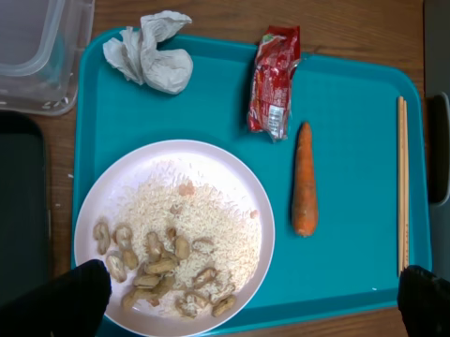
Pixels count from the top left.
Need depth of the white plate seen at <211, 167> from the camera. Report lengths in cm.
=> I'd say 31.4 cm.
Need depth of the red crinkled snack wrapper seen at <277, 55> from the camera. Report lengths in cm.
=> I'd say 33.8 cm.
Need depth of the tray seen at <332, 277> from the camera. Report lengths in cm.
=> I'd say 36.1 cm.
